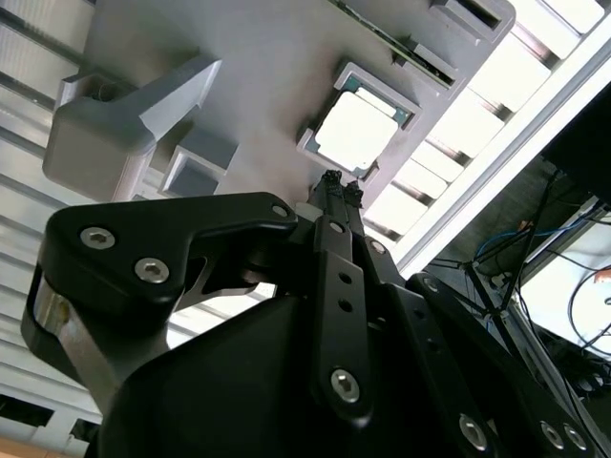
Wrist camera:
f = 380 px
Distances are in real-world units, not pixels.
Point (19, 332) lies at a distance from point (31, 65) of about 11 in.
Comparing point (117, 236) with point (31, 65), the nearer to the camera is point (117, 236).
Point (19, 332) sits deeper in the scene than point (94, 69), by 6 in.
Point (195, 80) sits 8 in from the camera.
The picture puts point (539, 244) at a depth of 43 in.
The segment joining point (117, 236) and point (195, 80) has a length of 6 in.
The Euclidean distance from point (539, 244) to point (535, 324) measures 19 in.
The distance between the lens and point (535, 324) is 55 in.
